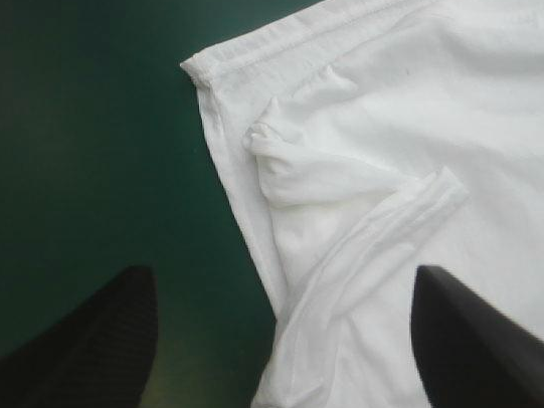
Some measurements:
Estimate the true distance between point 239,292 and the crumpled sleeve at 367,235. I need it in inches. No need to be exact. Just the number. Answer: 3
Report the depth value at the crumpled sleeve at 367,235. I need it in inches. No need to be exact. Just the number. Answer: 12
Estimate the distance between the camera and point 155,90. I need it in inches. No need to be exact. Just the number. Answer: 13
How far away does point 54,222 sit from the point where this was shot (inches)? No need to be exact. Just the number. Answer: 13
